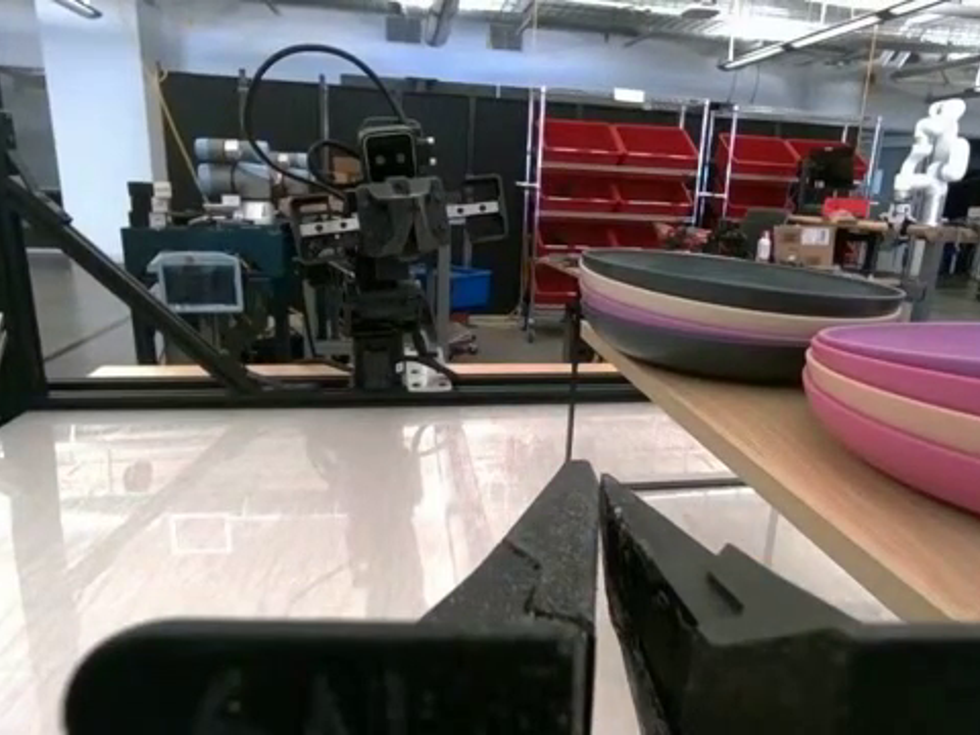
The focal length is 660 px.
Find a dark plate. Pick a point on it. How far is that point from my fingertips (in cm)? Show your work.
Where the fingertips would meet: pixel (585, 483), depth: about 10.9 cm
Dark plate: pixel (729, 286), depth: about 33.0 cm
Ahead = object depth - fingertip depth = 33.0 - 10.9 = 22.1 cm
Right of the fingertips: about 9.4 cm
Down from the fingertips: about -6.0 cm
Distance = sqrt(ahead^2 + right^2 + down^2) = sqrt(22.1^2 + 9.4^2 + (-6.0)^2) = 24.8 cm
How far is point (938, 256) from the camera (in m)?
3.12
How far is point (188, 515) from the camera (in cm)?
47.8
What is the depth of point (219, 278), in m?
2.45
